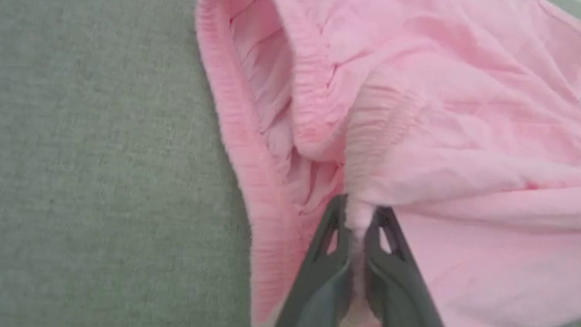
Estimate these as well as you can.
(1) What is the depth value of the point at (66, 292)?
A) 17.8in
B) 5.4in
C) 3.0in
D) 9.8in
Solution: B
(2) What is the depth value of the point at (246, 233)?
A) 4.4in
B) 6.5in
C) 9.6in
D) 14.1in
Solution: B
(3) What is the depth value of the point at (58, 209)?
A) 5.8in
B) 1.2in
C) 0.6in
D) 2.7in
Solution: A
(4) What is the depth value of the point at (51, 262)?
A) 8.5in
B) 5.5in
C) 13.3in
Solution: B
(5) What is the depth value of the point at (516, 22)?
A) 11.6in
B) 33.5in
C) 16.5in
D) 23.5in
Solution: A
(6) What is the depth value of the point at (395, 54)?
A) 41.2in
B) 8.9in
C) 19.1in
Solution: B
